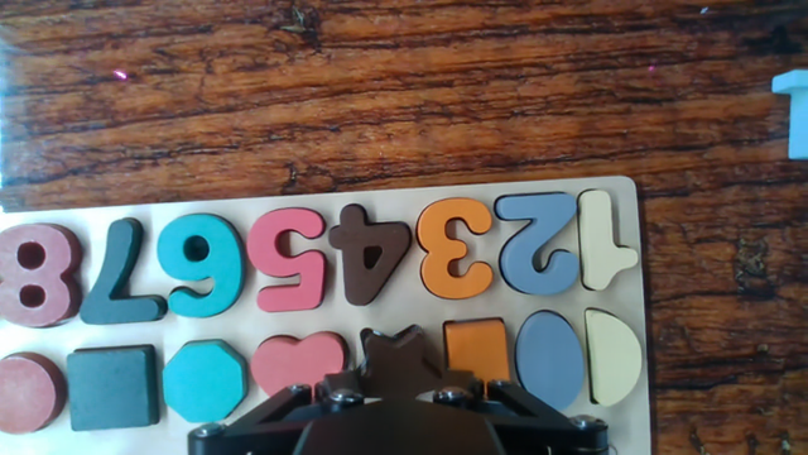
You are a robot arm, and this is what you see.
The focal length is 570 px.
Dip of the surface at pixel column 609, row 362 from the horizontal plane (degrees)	4 degrees
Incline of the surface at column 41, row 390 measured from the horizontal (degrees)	1 degree
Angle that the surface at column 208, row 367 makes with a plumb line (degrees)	89 degrees
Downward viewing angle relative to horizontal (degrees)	86 degrees
